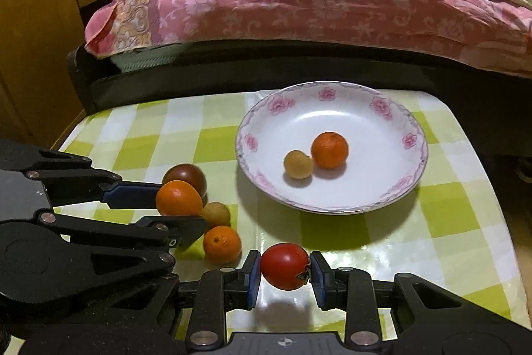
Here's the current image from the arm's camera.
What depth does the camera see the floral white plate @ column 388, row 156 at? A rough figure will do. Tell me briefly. I'd estimate 0.26 m.
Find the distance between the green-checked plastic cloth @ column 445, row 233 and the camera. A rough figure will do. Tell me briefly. Approximately 0.21 m.
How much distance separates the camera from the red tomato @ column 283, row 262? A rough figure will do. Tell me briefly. Estimated at 0.14 m.
